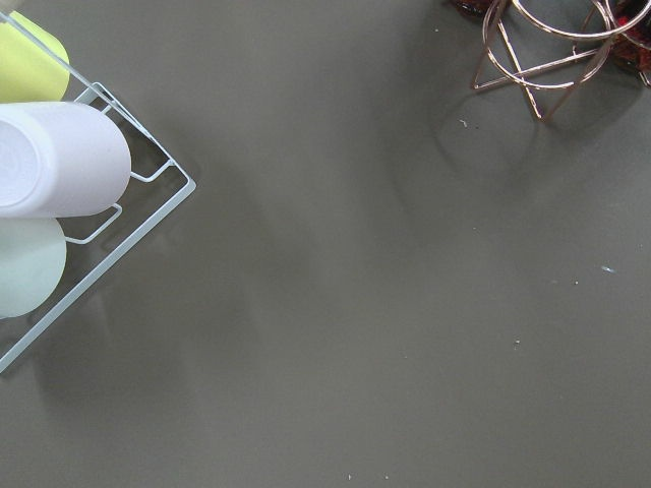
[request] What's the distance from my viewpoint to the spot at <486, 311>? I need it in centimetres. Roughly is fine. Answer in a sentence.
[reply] The camera is separated from the spot at <486, 311> by 35 cm.
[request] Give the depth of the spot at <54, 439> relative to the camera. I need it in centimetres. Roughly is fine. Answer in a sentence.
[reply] The image puts the spot at <54, 439> at a depth of 37 cm.
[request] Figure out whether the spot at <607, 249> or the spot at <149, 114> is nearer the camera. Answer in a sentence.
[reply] For the spot at <149, 114> versus the spot at <607, 249>, closer to the camera is the spot at <607, 249>.
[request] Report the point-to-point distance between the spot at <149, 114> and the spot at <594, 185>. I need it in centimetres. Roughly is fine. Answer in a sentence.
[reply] Measured in 3D, the distance from the spot at <149, 114> to the spot at <594, 185> is 37 cm.
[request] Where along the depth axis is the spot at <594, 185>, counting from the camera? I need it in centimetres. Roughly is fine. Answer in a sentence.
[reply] The spot at <594, 185> lies at roughly 36 cm from the camera.
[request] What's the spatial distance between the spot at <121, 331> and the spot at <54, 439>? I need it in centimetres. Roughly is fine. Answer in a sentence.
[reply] The actual distance between the spot at <121, 331> and the spot at <54, 439> is close to 10 cm.
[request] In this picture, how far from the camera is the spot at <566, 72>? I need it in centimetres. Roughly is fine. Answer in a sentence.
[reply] From the lens, the spot at <566, 72> is about 38 cm away.
